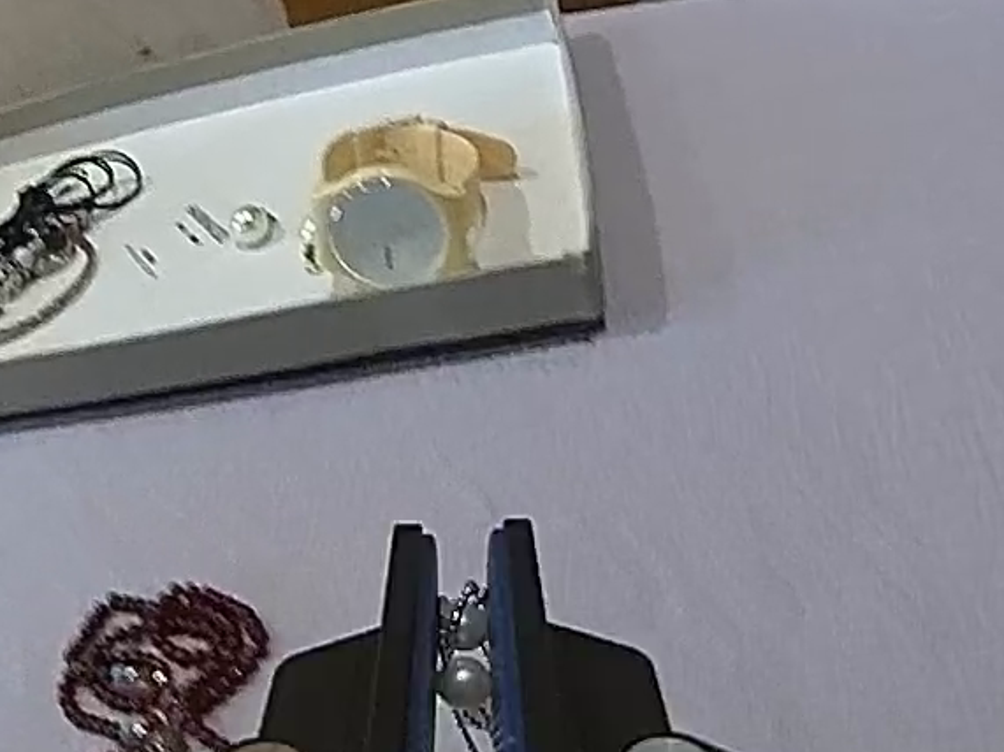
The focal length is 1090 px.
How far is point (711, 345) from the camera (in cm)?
29.1
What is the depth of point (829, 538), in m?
0.233
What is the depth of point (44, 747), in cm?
23.2
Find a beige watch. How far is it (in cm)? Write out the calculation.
Position in the image: (400, 194)
Edges: (319, 182), (475, 227)
Apparent span = sqrt((475 - 319)**2 + (227 - 182)**2) = 162 px
True span ~ 4.8 cm
Distance = focal length * true span / apparent span = 1090 * 4.8 / 162 = 32.3 cm
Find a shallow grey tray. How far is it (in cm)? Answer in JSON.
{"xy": [537, 296], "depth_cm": 29.7}
